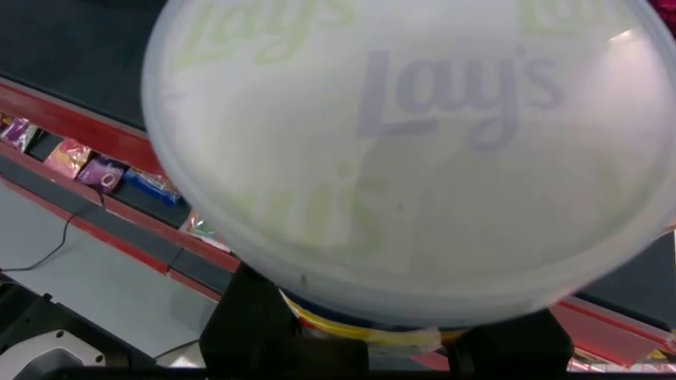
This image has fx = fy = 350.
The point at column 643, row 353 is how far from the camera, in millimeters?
227 millimeters or so.
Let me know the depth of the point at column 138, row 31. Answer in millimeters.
Roughly 430 millimeters.
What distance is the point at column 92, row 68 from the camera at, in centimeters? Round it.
Depth: 40 centimeters.
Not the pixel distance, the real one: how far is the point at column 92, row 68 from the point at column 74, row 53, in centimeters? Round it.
Straight line: 4 centimeters.
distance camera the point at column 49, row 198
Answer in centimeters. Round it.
131 centimeters, roughly.
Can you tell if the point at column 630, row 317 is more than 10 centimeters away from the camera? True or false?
true
